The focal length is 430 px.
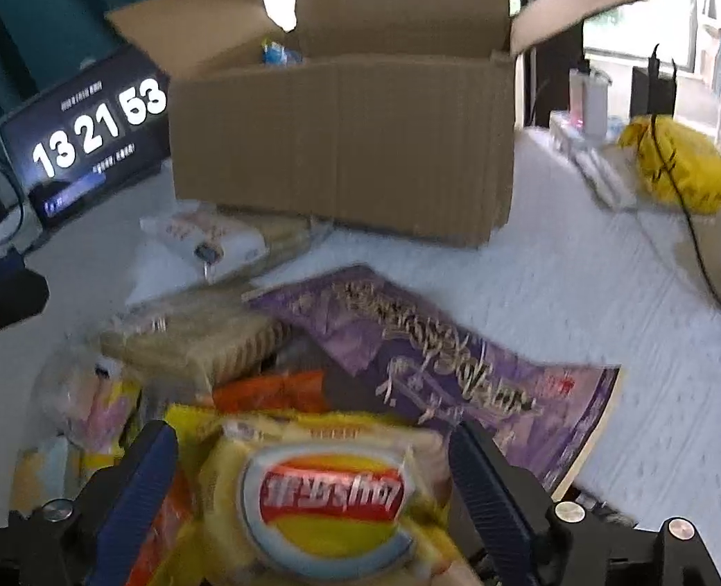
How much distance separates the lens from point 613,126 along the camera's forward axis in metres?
0.359

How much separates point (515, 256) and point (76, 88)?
0.527 m

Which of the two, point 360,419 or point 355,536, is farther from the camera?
point 360,419

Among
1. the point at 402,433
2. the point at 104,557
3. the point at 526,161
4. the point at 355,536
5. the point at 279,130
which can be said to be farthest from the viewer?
the point at 526,161

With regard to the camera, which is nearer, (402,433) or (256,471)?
(256,471)

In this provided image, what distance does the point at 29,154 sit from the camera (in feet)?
1.274

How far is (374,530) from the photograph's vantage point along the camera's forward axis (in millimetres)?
104

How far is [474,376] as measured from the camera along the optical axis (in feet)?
0.649

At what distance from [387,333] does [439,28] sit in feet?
1.208

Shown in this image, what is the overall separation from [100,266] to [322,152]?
0.238 metres

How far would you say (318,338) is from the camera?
211 mm

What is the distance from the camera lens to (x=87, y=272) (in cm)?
34.5

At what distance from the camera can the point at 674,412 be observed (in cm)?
18.2

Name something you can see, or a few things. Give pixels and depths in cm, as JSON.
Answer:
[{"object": "open cardboard box", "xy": [340, 154], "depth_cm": 27.4}, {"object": "yellow chips bag", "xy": [333, 514], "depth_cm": 10.6}]

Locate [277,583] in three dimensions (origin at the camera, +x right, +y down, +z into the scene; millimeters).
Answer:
(-21, 79, 96)

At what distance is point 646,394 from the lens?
0.193m

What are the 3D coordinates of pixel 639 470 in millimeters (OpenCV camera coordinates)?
(141, 85, 166)

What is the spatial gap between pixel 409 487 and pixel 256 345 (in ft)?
0.387
